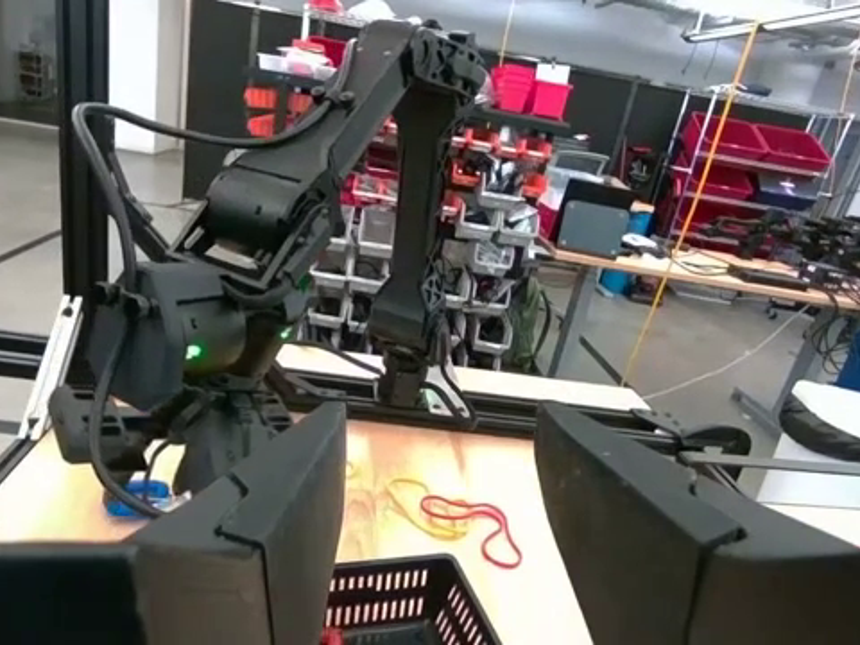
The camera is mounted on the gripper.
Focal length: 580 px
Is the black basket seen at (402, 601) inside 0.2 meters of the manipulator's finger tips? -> No
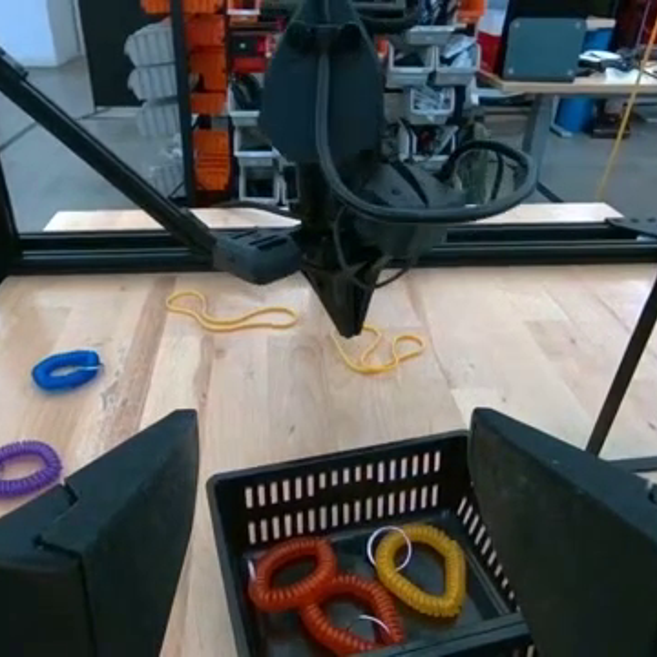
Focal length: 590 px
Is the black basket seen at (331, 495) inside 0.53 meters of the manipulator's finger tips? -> Yes
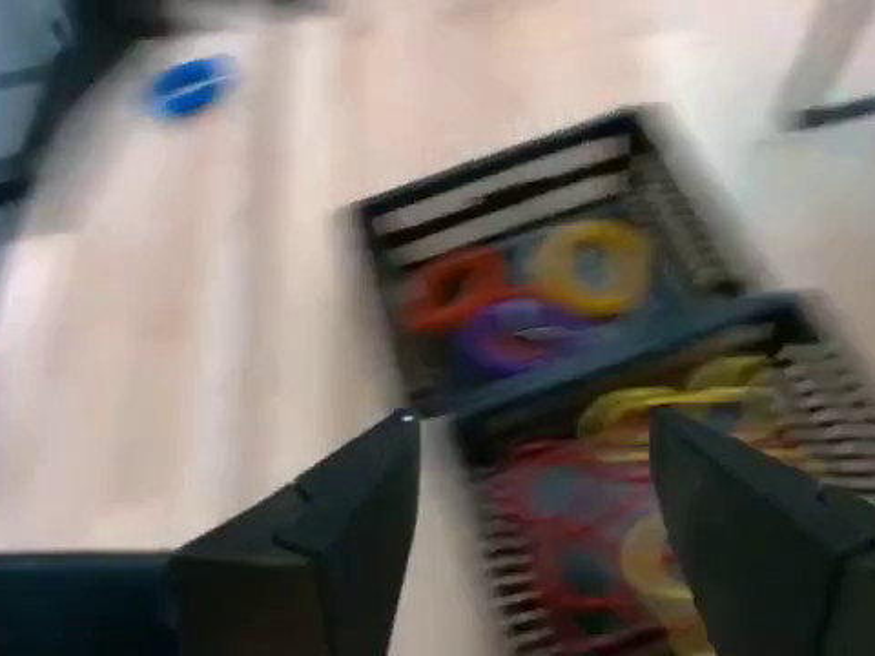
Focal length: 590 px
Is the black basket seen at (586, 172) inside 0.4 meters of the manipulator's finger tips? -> Yes
